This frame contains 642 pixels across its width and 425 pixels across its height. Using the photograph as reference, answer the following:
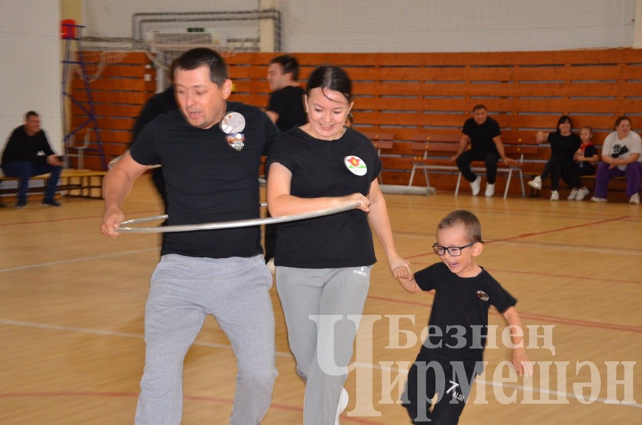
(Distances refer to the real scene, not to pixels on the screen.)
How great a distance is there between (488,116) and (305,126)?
1459 cm

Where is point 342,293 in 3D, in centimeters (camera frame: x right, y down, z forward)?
(9, 35, 342)

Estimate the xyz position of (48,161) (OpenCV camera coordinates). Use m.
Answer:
(-4.78, -0.89, 13.77)

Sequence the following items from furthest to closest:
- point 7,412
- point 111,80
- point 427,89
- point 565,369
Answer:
1. point 111,80
2. point 427,89
3. point 565,369
4. point 7,412

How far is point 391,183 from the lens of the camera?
754 inches

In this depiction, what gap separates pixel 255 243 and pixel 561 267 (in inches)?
239

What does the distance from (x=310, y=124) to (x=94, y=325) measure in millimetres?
3241

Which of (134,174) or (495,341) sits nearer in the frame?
(134,174)

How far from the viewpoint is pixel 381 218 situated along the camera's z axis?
3732mm

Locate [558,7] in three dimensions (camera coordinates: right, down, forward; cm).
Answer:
(506, -436, 1669)

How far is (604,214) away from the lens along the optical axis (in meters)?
13.9

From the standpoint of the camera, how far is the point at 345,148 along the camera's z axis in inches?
138

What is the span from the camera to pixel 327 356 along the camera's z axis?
337 cm

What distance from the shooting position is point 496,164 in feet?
55.2

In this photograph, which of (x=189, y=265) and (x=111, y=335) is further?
(x=111, y=335)

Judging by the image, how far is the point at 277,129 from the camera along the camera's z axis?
3.64m

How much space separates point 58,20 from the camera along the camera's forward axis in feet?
50.6

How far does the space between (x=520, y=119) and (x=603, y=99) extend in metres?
1.82

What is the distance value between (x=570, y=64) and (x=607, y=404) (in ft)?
44.9

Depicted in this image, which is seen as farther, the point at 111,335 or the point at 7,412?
the point at 111,335

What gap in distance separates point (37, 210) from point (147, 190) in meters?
4.59

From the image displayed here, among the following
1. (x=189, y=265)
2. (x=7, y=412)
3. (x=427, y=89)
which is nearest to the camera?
(x=189, y=265)

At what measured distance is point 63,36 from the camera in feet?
62.0
